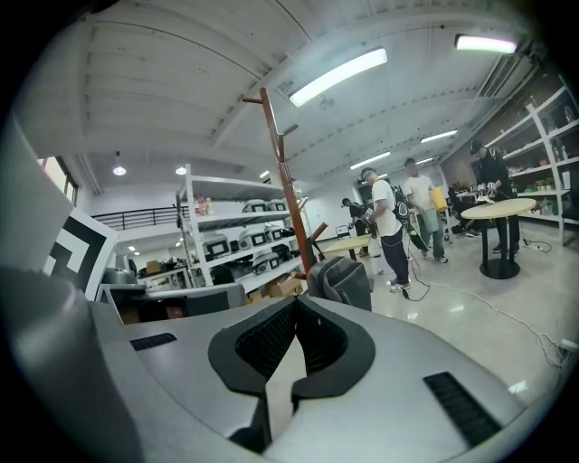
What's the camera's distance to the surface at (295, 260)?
224.7 centimeters or so.
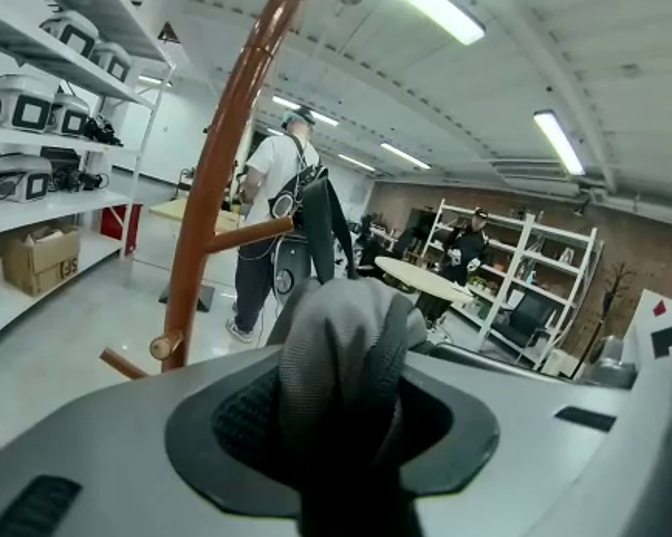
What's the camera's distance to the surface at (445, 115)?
272.0 centimeters or so.
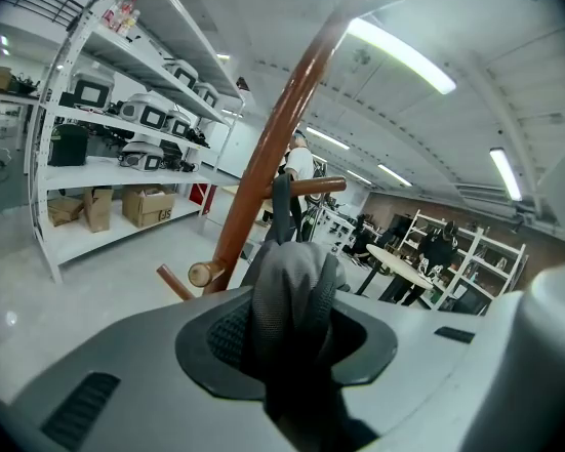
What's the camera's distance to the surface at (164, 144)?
292.7 centimeters or so.
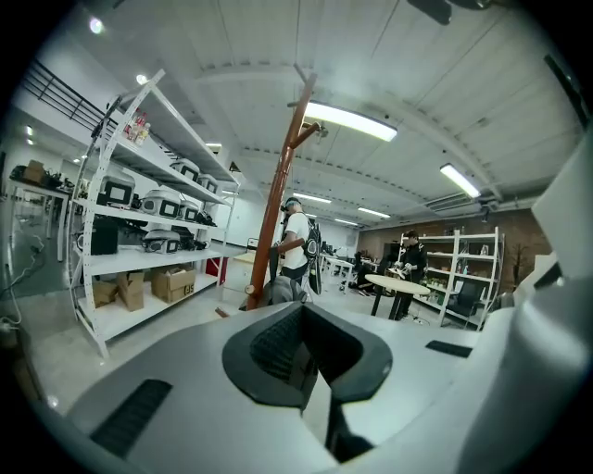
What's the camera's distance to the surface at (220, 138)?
197.4 centimeters or so.
